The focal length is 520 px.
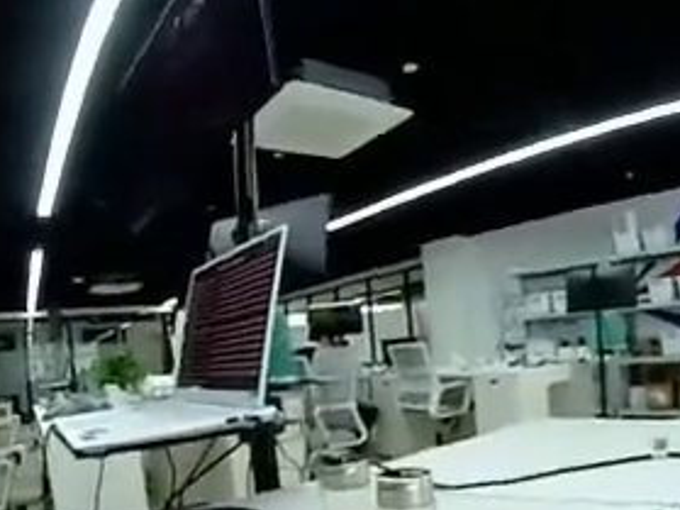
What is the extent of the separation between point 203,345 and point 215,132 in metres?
0.345

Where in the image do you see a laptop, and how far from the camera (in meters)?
[208,333], 0.811 meters

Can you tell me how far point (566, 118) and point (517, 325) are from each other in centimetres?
234.7

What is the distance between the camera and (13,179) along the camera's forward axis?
3914 millimetres

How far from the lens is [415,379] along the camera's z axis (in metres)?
3.779

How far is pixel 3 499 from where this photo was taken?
186.9 cm

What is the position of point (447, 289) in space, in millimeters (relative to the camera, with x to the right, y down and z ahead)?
(1204, 369, 5687)

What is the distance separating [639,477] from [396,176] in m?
4.614

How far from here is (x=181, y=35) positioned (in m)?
0.773

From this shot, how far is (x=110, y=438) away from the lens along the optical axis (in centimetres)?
51.8

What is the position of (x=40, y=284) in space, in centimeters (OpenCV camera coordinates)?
(-337.3, 16.6, 508.0)

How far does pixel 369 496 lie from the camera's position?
409 mm

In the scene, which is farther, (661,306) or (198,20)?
(661,306)

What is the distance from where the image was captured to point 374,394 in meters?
4.093

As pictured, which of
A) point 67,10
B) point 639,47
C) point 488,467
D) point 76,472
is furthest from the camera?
point 639,47

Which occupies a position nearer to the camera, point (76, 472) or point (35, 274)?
point (76, 472)

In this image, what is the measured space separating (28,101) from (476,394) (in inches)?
148.63

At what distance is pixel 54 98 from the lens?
3054 millimetres
